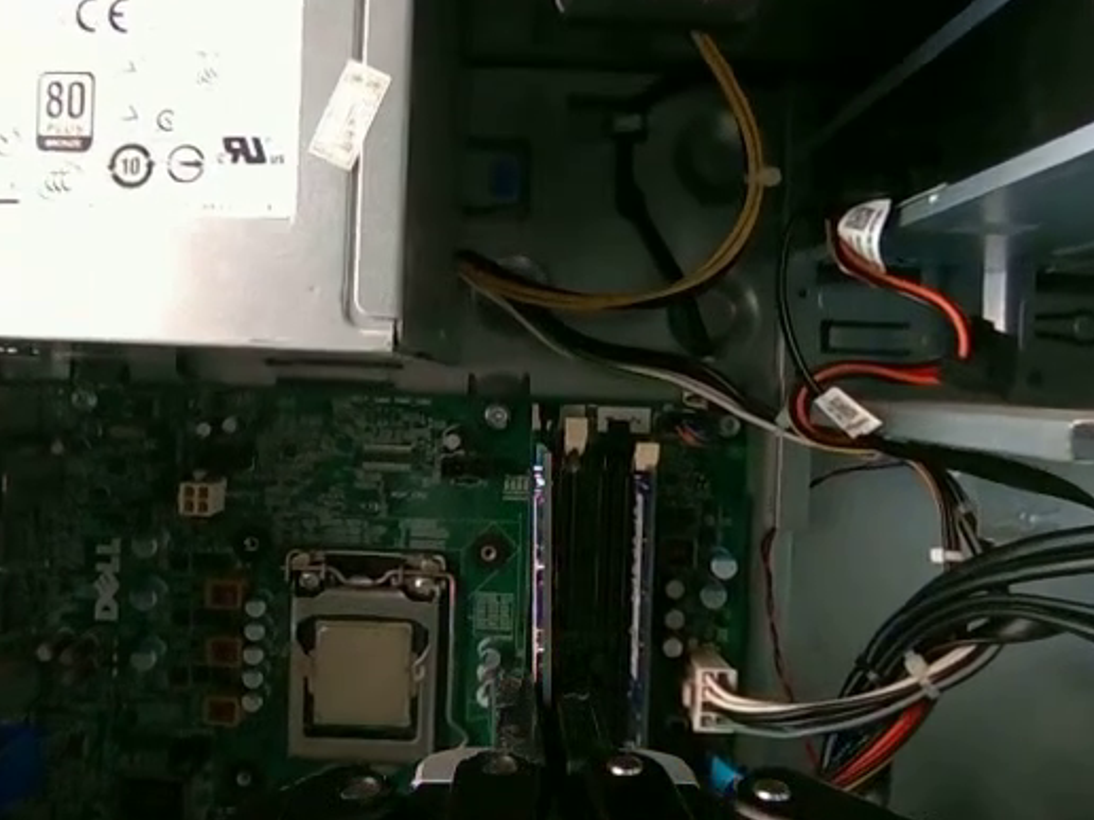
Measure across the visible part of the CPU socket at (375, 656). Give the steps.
True size ≈ 4.6 cm
Edge pixels: (291, 656), (439, 656)
Apparent size = 439 − 291 = 148 px
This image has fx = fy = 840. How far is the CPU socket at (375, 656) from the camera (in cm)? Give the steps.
Depth = focal length × true size ÷ apparent size = 840 × 4.6 ÷ 148 = 26.1 cm
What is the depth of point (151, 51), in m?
0.124
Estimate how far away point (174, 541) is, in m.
0.266
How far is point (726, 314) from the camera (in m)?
0.274
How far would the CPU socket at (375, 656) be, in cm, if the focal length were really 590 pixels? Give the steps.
Depth = focal length × true size ÷ apparent size = 590 × 4.6 ÷ 148 = 18.3 cm
